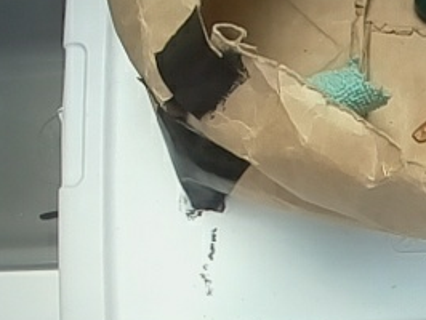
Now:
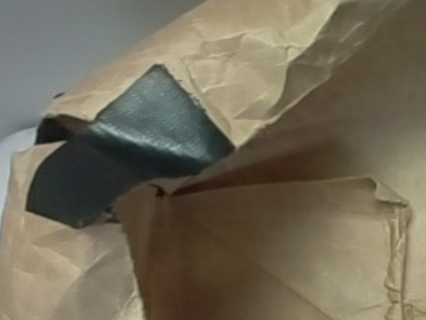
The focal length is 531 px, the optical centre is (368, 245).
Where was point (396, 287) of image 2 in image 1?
[361, 4]
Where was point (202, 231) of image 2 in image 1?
out of view
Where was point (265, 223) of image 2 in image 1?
out of view
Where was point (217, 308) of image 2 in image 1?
[235, 8]
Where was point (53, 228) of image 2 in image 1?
out of view
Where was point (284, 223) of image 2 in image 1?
out of view
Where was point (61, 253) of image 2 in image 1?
out of view
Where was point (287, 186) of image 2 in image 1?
out of view
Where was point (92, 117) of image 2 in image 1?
out of view
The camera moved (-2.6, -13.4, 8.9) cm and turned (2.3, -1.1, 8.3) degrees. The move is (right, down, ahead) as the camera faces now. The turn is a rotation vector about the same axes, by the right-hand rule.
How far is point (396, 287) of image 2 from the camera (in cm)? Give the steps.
In image 1: (361, 4)
Lens distortion: too large to triangulate
Depth by eye ≈ 20.5 cm
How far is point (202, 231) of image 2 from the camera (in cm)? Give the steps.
In image 1: out of view, so can't triangulate
Depth by eye ≈ 21.2 cm
